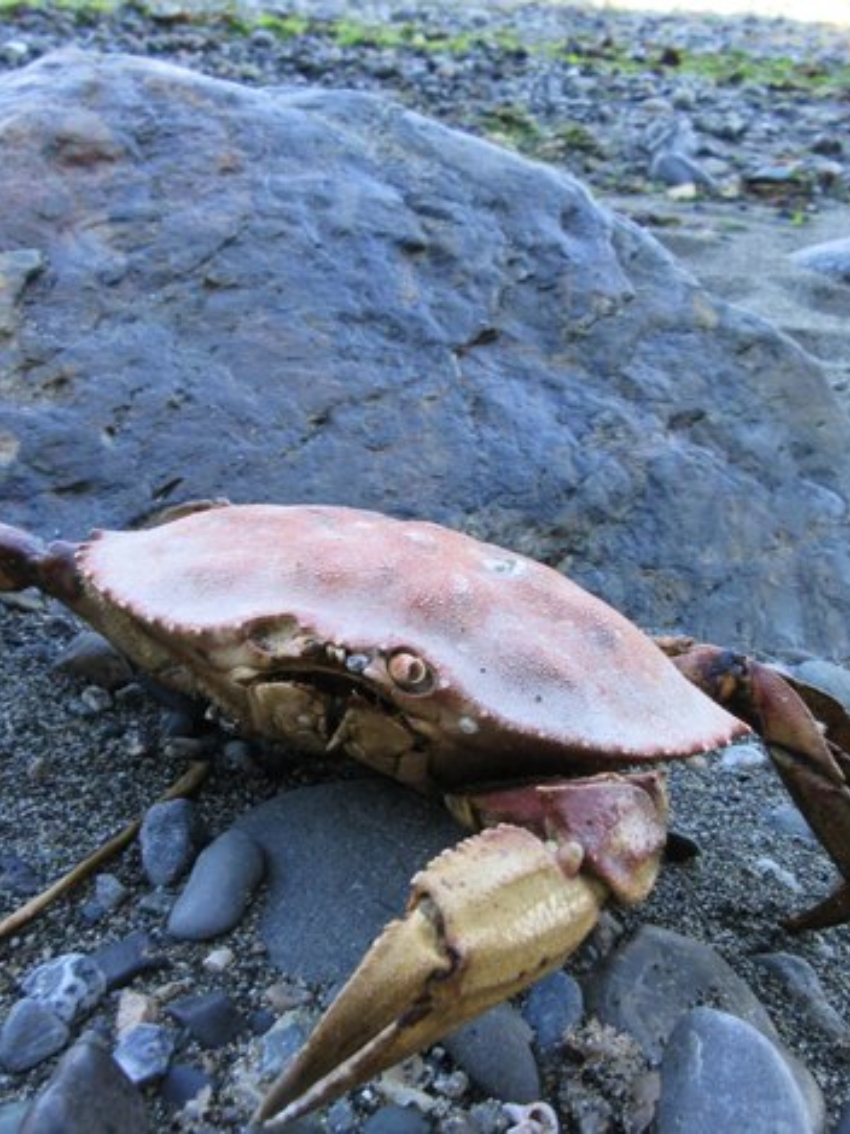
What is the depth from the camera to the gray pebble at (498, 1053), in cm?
27.5
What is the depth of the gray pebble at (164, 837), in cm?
32.8
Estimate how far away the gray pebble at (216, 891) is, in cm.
31.2
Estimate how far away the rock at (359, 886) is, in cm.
32.0
